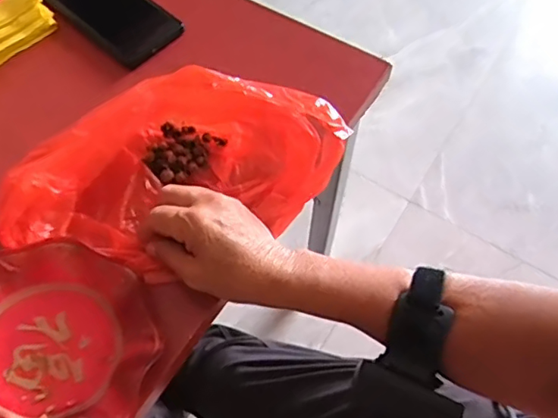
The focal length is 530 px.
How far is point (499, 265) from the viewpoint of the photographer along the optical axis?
3.229 feet

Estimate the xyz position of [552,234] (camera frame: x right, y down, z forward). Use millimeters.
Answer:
(522, 47, 1037)

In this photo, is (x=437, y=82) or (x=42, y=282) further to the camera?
(x=437, y=82)

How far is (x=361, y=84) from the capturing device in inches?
20.08

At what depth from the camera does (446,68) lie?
1289mm

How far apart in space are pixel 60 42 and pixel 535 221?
0.91 m

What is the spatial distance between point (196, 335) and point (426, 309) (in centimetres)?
16.1

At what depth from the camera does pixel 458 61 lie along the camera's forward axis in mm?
1304

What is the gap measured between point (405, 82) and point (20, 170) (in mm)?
997

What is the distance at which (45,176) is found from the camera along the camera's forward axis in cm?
38.5

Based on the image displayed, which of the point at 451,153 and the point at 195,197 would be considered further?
the point at 451,153

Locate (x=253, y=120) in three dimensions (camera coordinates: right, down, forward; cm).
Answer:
(-2.1, -7.5, 44.1)

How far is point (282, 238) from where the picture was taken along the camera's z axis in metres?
1.04

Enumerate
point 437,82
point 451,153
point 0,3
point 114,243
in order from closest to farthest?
point 114,243 → point 0,3 → point 451,153 → point 437,82

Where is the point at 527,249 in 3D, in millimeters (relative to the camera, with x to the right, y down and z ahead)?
(479, 77, 1048)

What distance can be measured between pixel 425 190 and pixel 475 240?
5.32 inches

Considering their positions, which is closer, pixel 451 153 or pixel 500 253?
pixel 500 253

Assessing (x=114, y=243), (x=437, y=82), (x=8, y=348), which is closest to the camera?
(x=8, y=348)

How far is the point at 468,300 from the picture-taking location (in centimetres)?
34.8

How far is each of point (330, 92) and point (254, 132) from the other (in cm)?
11.6

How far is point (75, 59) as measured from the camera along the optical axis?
1.651 feet

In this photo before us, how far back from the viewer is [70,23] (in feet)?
1.74

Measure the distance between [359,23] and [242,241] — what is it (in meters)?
1.08
